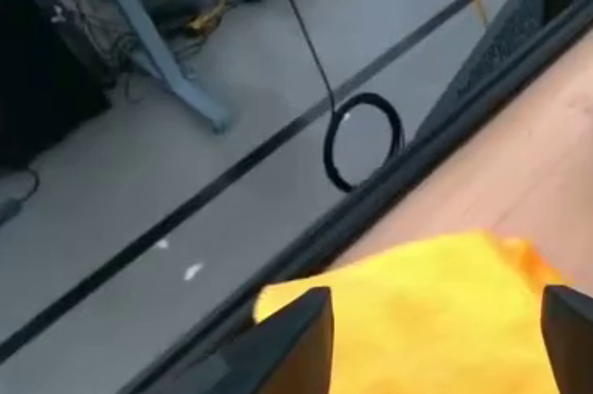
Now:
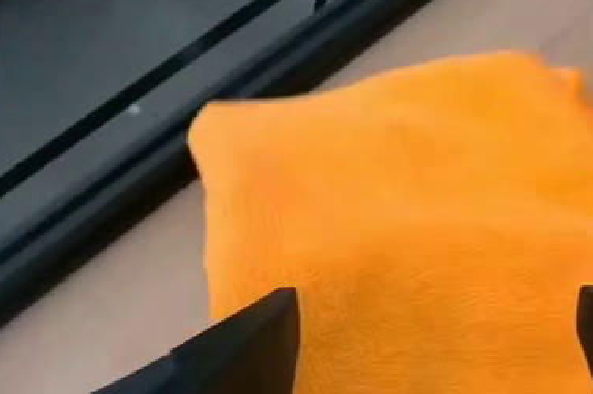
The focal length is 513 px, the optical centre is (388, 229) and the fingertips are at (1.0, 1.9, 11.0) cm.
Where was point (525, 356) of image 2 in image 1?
out of view
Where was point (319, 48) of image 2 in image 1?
[345, 228]
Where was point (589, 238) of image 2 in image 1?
[535, 364]
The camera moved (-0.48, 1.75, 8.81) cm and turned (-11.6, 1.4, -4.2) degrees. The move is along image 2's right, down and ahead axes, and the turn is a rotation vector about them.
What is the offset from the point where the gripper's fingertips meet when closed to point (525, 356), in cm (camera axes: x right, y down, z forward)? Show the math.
Match in image 1: out of view, so can't triangulate
Estimated depth: about 14.3 cm
Right of the camera = (x - centre x) * depth / focal length = (525 - 388) * 14.3 / 513 = 3.8 cm
Down from the camera = (y - centre y) * depth / focal length = (356 - 229) * 14.3 / 513 = 3.5 cm
From the fingertips = (right, down, depth) - fingertips = (3.8, 3.5, 14.3) - (1.0, 1.9, 11.0) = (2.8, 1.6, 3.3) cm
If I closed now, would that point be between the fingertips? no
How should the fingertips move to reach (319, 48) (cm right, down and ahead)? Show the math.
Match in image 1: (345, 228)
Lens distortion: small
Corrected for the turn = (345, 228) rotated by (11.6, -1.4, 4.2) degrees = (335, 119)
Disparity in y = 119 - 48 = 71 px
Pixels from centre = 119 - 229 = -110 px
Depth = (focal length * move down - pixels from centre * move ahead) / disparity = (513 * 1.75 - (-110) * 8.81) / 71 = (897.75 - (-969.1)) / 71 = 1866.85 / 71 = 26.3 cm
Right of the camera = (x - centre x) * depth / focal length = (319 - 388) * 26.3 / 513 = -3.5 cm
Down from the camera = (y - centre y) * depth / focal length = (48 - 229) * 26.3 / 513 = -9.3 cm
From the fingertips = (right, down, depth) - fingertips = (-3.5, -9.3, 26.3) - (1.0, 1.9, 11.0) = (-4.5, -11.2, 15.3) cm
If I closed now, would that point be between the fingertips? no
